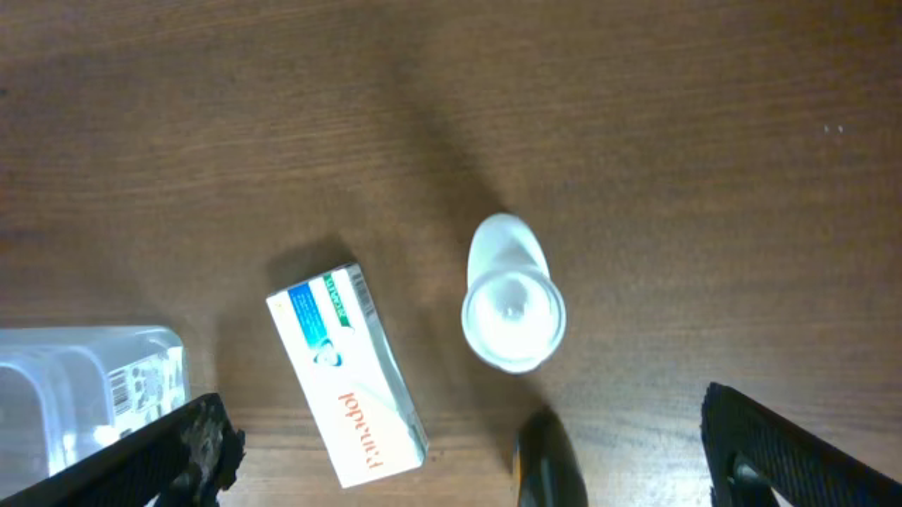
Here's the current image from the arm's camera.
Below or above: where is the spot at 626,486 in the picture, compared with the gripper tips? The spot at 626,486 appears below the gripper tips in the picture.
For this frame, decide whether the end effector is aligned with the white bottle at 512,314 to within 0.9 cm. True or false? false
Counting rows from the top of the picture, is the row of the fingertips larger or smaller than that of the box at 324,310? The row number is larger for the fingertips.
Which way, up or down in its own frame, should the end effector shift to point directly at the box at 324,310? Move down.
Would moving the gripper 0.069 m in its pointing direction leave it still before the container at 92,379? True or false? true
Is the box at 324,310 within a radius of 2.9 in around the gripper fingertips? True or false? false
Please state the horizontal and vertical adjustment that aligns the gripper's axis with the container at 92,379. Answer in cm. It's 17.5 cm left and 7.9 cm down.
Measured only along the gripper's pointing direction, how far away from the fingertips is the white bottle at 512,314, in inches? Close to 2.0 in.
